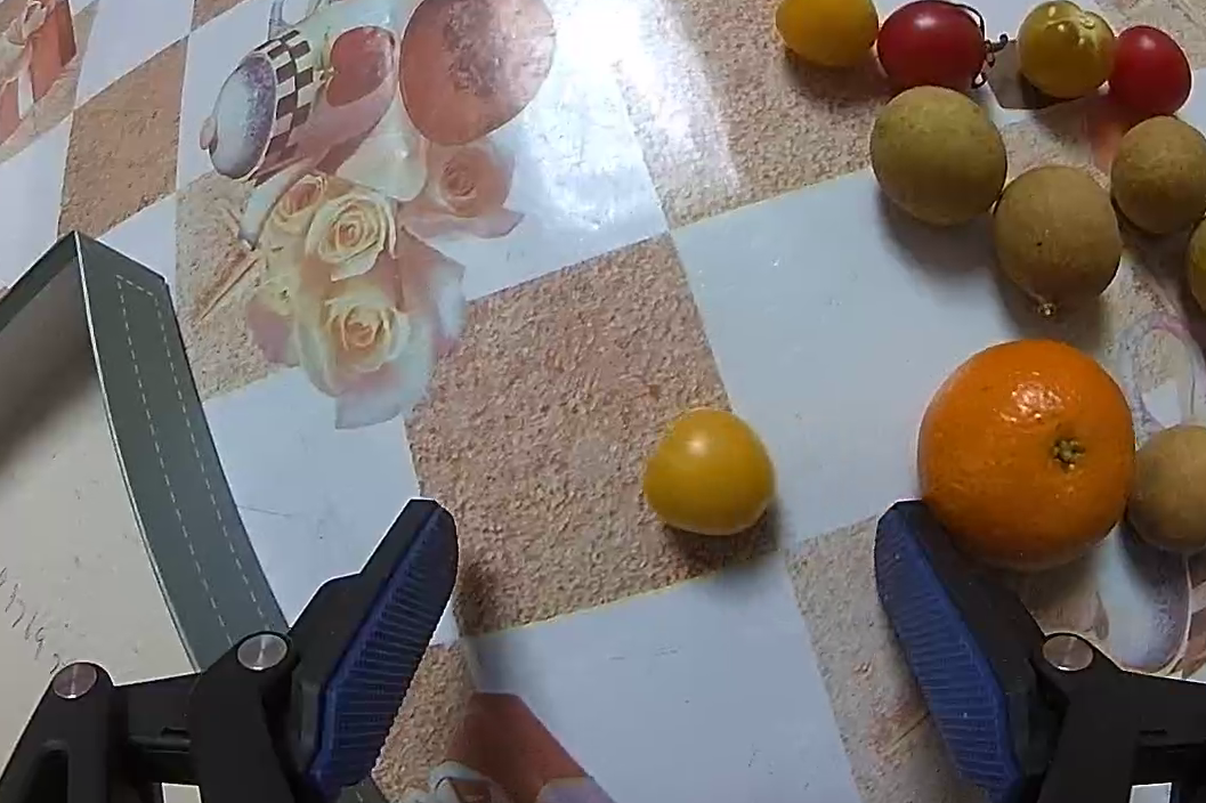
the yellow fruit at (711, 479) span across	0.02 m
